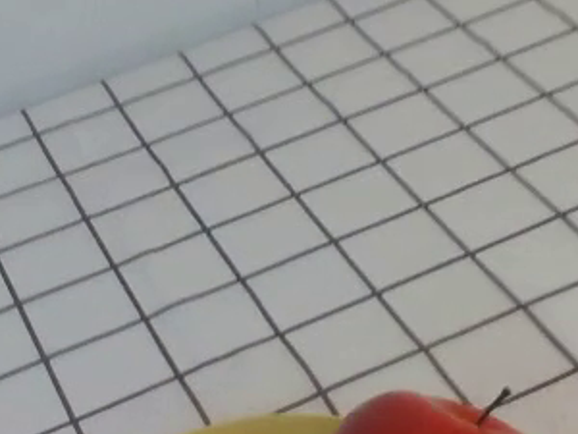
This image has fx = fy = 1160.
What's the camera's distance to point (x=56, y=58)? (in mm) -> 636
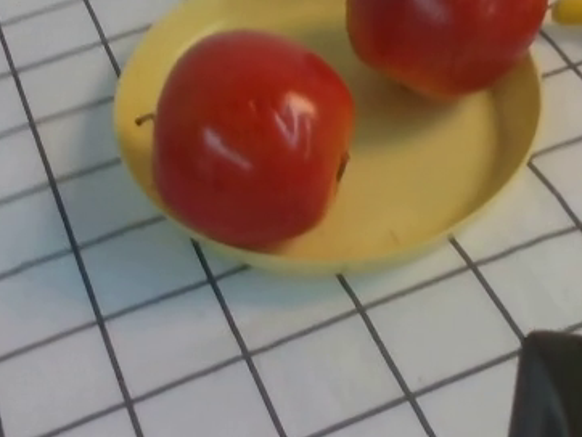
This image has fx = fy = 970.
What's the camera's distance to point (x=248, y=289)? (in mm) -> 386
